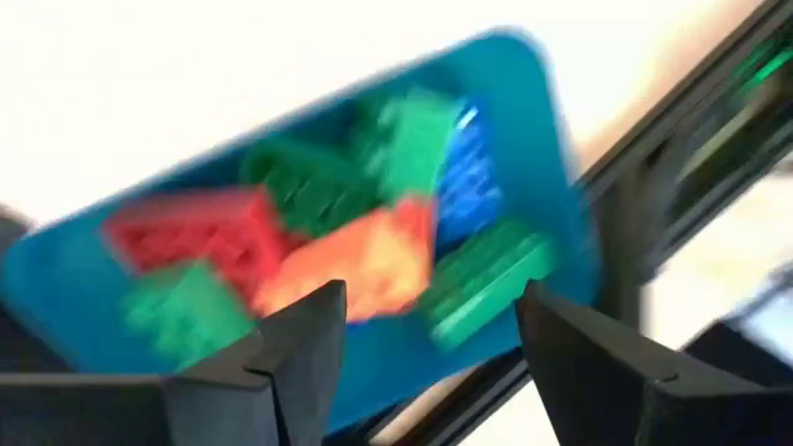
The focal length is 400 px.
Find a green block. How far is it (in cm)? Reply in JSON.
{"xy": [486, 271], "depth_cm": 17.8}
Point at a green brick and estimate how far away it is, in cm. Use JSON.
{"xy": [324, 192], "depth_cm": 15.6}
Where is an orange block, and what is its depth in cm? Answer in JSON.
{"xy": [373, 254], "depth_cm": 14.9}
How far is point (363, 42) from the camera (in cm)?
17.3
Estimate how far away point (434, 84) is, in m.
0.185
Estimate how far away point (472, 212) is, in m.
0.194
